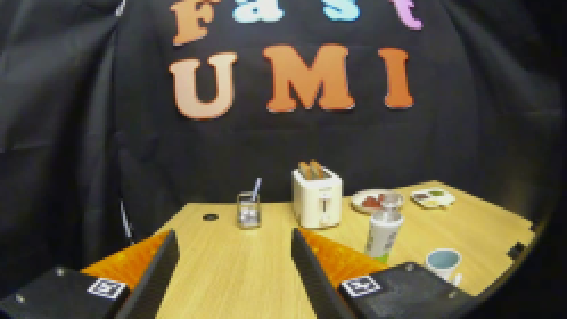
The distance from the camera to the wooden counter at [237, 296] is 0.36 m.
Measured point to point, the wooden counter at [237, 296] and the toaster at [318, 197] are 0.35 m apart.
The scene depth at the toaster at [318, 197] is 0.61 m.
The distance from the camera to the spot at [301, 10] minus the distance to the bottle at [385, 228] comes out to 0.47 m.
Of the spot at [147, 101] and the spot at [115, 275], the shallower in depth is the spot at [115, 275].
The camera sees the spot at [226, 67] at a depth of 0.80 m.
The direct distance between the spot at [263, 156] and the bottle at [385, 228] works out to 0.61 m.
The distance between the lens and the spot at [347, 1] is 0.81 m.
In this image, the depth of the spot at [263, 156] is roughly 0.86 m.
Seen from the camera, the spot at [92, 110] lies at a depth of 0.64 m.
